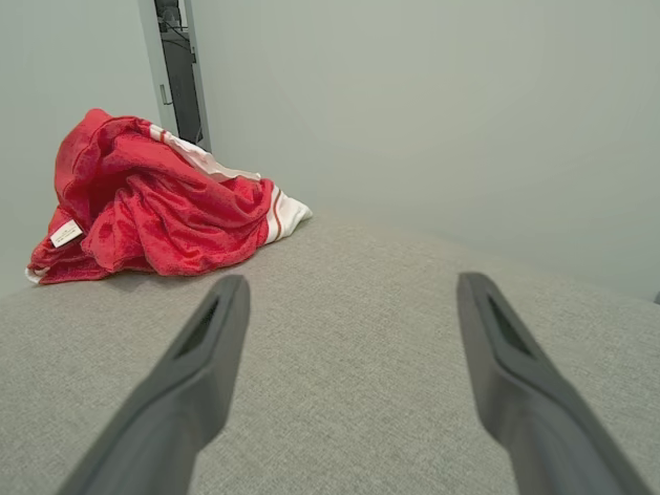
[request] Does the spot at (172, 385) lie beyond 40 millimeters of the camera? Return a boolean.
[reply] true
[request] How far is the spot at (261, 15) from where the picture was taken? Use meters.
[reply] About 0.981 meters.
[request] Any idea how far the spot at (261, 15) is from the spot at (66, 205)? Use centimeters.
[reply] 64.5 centimeters
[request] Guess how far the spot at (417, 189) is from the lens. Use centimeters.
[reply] Roughly 88.4 centimeters from the viewpoint.
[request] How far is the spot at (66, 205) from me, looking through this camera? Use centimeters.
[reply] I'd say 49.1 centimeters.
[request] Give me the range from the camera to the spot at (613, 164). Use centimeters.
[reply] Approximately 66.2 centimeters.
